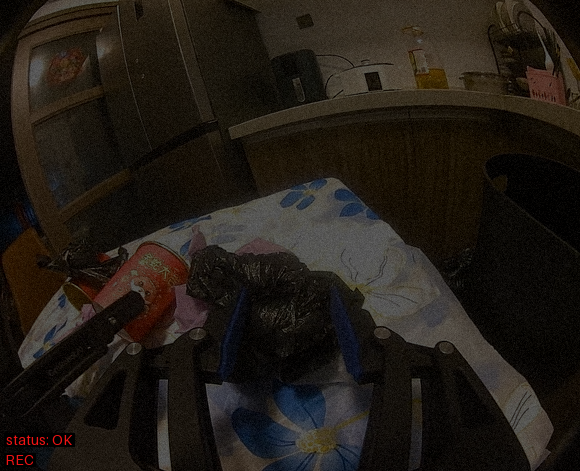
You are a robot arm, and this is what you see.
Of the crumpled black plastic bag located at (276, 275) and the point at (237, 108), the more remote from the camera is the point at (237, 108).
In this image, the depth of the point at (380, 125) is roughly 581mm.
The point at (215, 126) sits 718mm from the camera.
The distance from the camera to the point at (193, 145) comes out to 726mm.
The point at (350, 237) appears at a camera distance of 234mm.
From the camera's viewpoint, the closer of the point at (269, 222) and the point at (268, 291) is the point at (268, 291).
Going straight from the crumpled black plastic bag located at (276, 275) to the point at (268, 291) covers 10mm.
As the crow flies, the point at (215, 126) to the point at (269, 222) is 590mm.
